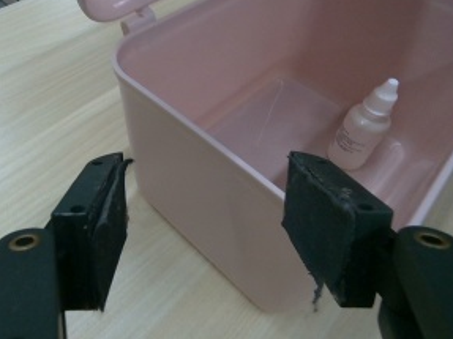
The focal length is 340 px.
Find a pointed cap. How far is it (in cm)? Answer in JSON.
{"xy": [382, 98], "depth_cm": 23.9}
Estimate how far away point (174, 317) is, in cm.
21.7
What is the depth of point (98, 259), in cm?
7.3
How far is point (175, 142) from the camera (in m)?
0.164
